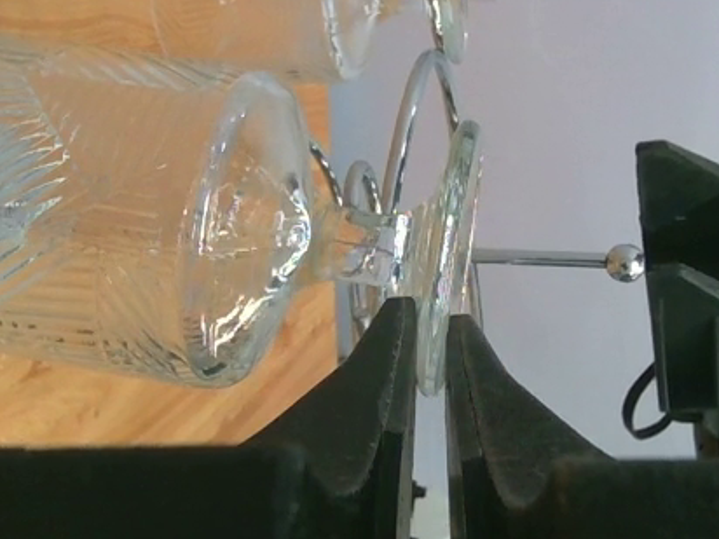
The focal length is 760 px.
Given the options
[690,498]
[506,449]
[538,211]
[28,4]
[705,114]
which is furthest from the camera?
[538,211]

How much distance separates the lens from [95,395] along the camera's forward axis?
486 millimetres

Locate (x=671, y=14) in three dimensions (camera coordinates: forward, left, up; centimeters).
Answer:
(80.7, -35.4, 28.9)

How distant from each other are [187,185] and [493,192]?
2.479ft

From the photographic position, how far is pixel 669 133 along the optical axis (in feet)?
2.747

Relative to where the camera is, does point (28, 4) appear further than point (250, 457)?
Yes

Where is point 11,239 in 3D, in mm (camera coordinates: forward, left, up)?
(224, 98, 9)

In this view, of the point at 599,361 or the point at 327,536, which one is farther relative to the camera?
the point at 599,361

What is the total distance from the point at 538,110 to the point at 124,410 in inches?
23.16

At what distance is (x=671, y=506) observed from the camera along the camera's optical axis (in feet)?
0.103

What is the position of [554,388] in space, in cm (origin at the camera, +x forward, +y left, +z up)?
(95.8, -25.0, -15.1)

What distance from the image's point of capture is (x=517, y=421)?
0.281 ft

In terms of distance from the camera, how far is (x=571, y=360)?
0.943m

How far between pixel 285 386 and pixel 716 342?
1.781ft

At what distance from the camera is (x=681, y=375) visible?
0.308m

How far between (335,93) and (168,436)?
0.512 metres

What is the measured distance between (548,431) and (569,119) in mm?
843

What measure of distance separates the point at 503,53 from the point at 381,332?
81.6 cm

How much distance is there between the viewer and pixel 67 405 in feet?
1.508

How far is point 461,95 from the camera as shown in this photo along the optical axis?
0.901 meters

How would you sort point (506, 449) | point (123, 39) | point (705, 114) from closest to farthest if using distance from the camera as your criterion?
point (506, 449)
point (123, 39)
point (705, 114)

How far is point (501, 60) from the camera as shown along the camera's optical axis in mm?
876
